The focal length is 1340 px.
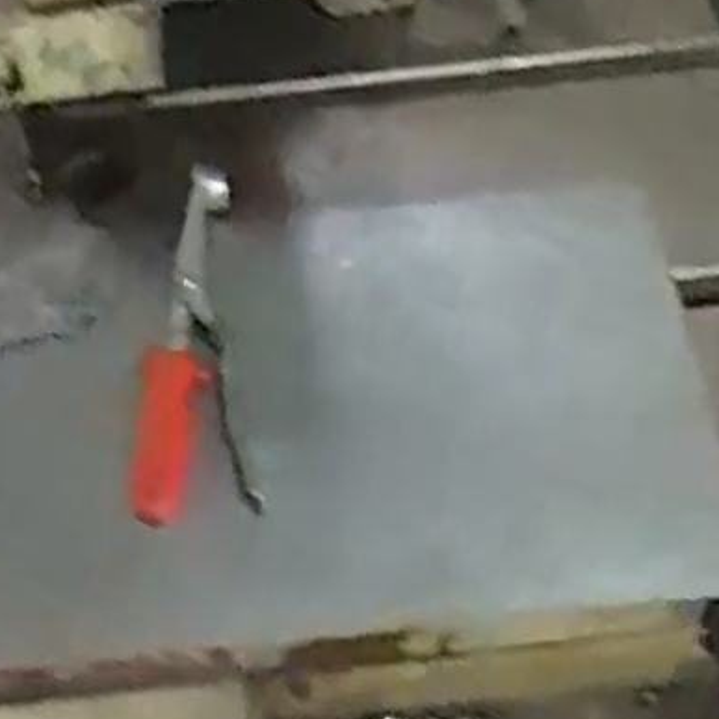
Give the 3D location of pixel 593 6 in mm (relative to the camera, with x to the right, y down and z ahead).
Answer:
(137, -206, 810)

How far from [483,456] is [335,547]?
8.2 centimetres

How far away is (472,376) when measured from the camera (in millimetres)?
652

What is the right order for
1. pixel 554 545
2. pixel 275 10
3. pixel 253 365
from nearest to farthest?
pixel 554 545, pixel 253 365, pixel 275 10

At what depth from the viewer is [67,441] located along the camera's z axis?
2.208 feet

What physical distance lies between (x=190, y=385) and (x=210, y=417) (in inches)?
0.81

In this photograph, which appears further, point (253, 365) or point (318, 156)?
point (318, 156)

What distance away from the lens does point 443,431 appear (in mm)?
628

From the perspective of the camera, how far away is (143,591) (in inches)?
24.69

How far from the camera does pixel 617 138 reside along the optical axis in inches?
30.13

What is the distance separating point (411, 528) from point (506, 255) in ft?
0.55

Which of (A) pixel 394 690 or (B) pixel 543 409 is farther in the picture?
(A) pixel 394 690

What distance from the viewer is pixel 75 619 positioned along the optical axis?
0.63m

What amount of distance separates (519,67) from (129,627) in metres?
0.40

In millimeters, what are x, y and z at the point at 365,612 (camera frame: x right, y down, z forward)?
(3, 112, 588)

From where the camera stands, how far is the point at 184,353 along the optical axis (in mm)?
662

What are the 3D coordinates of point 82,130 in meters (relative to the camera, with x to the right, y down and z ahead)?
(-0.166, -0.137, 0.812)

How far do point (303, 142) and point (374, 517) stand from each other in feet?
0.80

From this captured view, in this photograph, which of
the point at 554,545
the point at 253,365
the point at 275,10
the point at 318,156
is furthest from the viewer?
the point at 275,10

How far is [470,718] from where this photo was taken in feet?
2.69

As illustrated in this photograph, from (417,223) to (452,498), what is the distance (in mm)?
168

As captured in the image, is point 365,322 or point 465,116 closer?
point 365,322

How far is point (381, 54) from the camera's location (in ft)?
2.77
